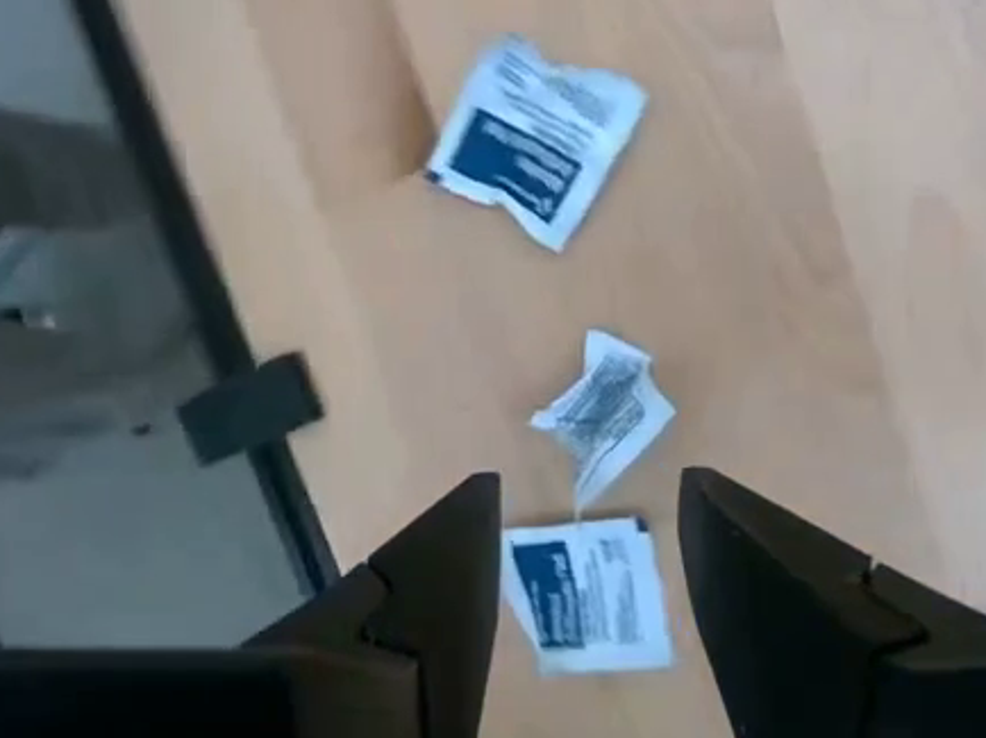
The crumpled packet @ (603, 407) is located 9.9 cm from the end effector's fingertips.
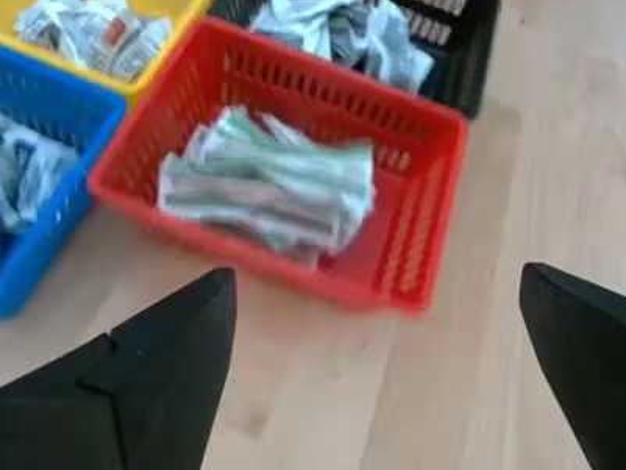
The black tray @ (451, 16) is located 27.5 cm from the end effector's fingertips.
